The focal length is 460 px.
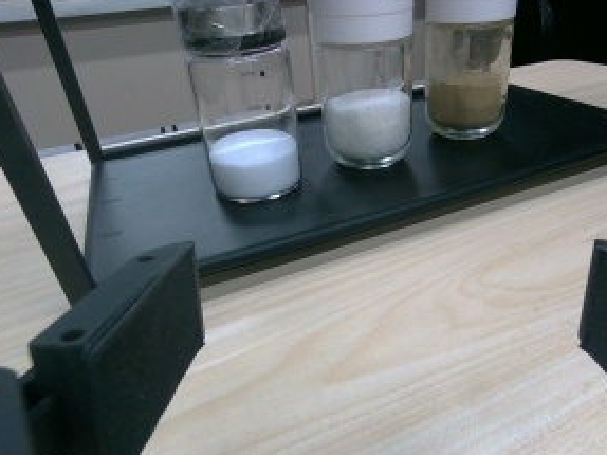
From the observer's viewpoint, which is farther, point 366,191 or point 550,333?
point 366,191

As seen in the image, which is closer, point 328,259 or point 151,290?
point 151,290

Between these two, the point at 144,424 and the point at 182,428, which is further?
the point at 182,428

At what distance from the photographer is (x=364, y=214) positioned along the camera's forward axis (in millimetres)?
241

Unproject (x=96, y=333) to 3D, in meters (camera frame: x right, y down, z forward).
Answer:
(-0.028, 0.015, 0.066)

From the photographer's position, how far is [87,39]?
1.420 meters

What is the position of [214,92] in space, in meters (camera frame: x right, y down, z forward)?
(-0.046, -0.071, 0.248)

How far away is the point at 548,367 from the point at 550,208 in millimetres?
128

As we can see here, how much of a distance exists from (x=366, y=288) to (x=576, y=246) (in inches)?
4.37

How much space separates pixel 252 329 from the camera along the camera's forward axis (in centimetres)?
19.8

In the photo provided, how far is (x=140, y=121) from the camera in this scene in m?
1.583

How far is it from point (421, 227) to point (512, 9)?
16.5cm

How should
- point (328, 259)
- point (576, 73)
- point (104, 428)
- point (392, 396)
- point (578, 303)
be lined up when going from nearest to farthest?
point (104, 428) < point (392, 396) < point (578, 303) < point (328, 259) < point (576, 73)

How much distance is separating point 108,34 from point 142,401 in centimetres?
158.2

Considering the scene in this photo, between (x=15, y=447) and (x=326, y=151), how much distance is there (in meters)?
0.305

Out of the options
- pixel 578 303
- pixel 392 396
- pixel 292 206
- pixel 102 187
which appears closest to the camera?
pixel 392 396

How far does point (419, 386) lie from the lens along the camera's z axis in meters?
0.160

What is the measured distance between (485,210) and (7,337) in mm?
247

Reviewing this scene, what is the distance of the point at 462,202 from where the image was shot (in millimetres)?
255

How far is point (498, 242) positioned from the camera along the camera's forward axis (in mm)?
232

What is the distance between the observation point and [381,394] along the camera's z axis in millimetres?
159

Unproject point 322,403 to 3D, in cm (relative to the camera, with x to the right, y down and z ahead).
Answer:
(0.7, 6.1, 16.0)

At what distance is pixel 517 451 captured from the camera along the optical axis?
133 millimetres
